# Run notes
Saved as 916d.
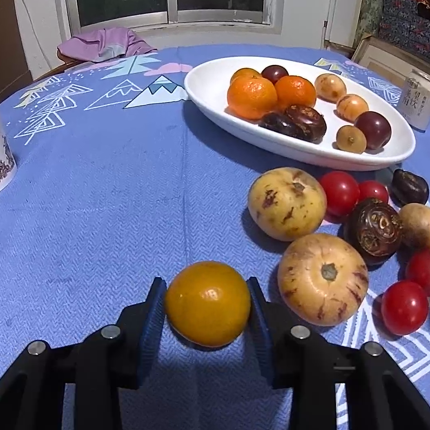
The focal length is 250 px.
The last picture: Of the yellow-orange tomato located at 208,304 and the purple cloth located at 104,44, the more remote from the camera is the purple cloth.
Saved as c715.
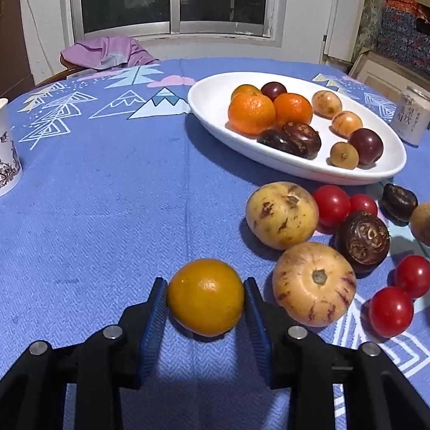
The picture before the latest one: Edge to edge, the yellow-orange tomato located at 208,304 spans 3.6cm.
